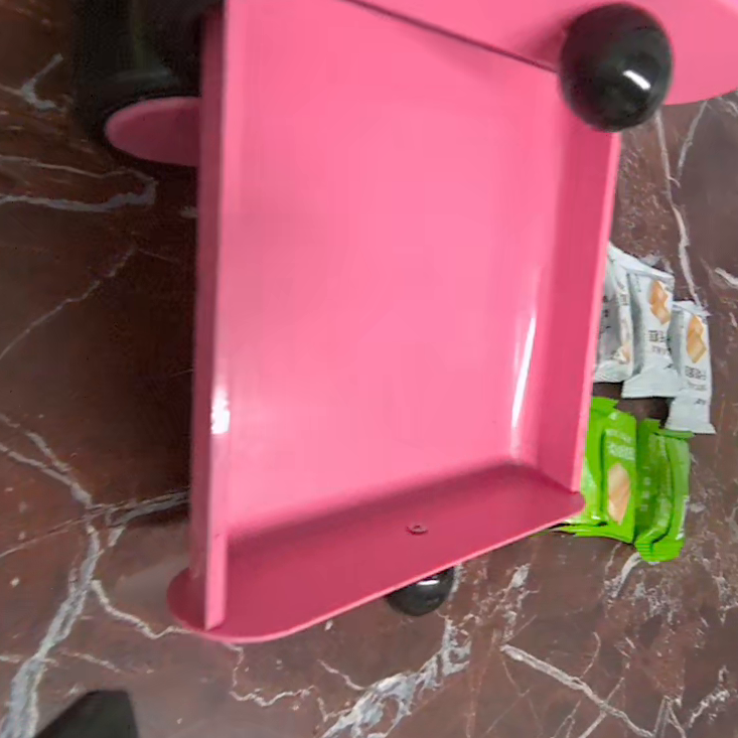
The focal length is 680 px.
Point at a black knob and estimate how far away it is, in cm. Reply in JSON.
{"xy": [613, 63], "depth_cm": 17.5}
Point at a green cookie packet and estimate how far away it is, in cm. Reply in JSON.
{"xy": [660, 445], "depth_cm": 42.5}
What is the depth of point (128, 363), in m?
0.231
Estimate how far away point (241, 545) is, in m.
0.217
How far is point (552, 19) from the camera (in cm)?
18.0
